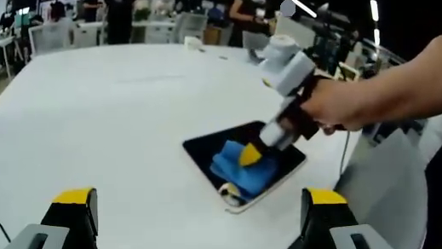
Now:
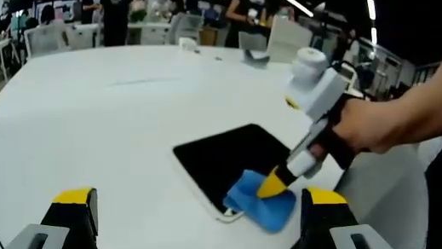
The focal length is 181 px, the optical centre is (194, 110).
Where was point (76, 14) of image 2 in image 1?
[79, 12]
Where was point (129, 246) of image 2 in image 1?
[142, 237]
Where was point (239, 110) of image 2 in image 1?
[245, 107]
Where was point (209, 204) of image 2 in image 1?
[217, 196]
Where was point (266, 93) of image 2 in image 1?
[271, 92]
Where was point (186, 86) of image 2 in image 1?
[193, 84]
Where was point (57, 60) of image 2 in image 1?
[63, 58]
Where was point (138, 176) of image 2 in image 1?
[149, 169]
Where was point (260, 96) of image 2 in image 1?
[264, 95]
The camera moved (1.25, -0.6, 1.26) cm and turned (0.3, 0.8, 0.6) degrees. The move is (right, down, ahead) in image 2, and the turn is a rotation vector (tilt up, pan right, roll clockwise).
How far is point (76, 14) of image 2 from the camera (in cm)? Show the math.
In image 1: (79, 12)
Lens distortion: too large to triangulate
Depth by eye ≈ 310.9 cm
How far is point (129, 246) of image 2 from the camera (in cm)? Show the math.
In image 1: (142, 237)
Lens distortion: too large to triangulate
Depth by eye ≈ 15.5 cm
